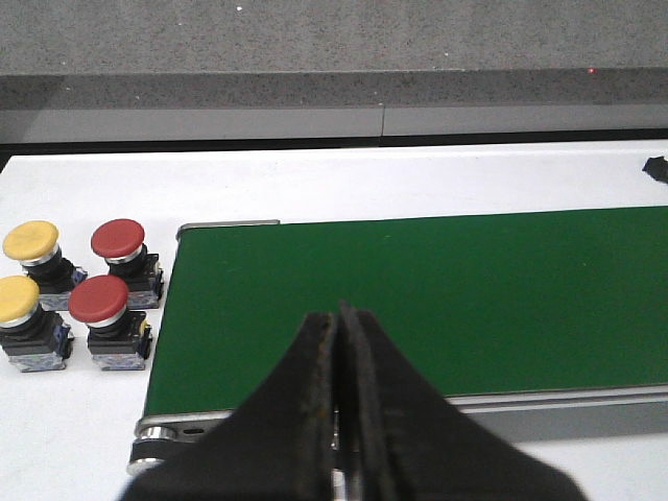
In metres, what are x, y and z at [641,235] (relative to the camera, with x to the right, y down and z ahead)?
(0.231, 0.006, 0.389)

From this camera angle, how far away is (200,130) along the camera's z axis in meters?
0.564

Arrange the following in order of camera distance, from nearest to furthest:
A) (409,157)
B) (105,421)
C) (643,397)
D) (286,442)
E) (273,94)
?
1. (286,442)
2. (643,397)
3. (105,421)
4. (273,94)
5. (409,157)

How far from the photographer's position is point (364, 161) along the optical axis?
561mm

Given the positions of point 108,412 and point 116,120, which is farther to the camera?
point 116,120

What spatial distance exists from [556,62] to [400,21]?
17.8cm

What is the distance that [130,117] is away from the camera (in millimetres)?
546

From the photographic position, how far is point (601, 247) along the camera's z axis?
0.380 metres

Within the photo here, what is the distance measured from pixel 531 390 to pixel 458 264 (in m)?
0.099

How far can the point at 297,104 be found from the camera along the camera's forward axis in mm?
539

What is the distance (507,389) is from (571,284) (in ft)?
0.325

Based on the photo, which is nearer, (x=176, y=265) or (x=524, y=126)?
(x=176, y=265)

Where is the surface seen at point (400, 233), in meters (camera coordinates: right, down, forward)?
(0.050, 0.005, 0.390)

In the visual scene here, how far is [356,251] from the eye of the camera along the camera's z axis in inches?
14.88

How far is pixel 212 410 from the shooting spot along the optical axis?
0.292 meters

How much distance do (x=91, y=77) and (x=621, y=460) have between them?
0.549m

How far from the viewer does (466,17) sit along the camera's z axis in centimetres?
59.9

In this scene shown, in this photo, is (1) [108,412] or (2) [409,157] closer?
(1) [108,412]

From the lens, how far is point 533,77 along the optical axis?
1.716 feet

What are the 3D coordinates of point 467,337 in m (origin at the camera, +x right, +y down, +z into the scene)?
(0.084, 0.070, 0.327)

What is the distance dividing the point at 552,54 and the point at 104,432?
52.8 centimetres

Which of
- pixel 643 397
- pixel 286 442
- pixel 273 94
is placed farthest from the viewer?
pixel 273 94

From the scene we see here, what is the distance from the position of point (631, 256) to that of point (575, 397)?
0.127 meters
